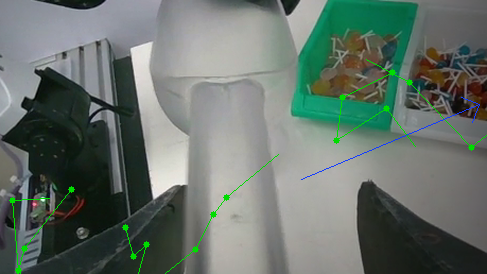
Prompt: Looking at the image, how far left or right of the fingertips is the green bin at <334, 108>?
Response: 6.8 centimetres to the right

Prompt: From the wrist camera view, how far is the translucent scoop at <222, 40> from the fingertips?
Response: ~8.1 centimetres

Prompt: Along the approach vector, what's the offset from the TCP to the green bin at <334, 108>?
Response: ~28.9 centimetres

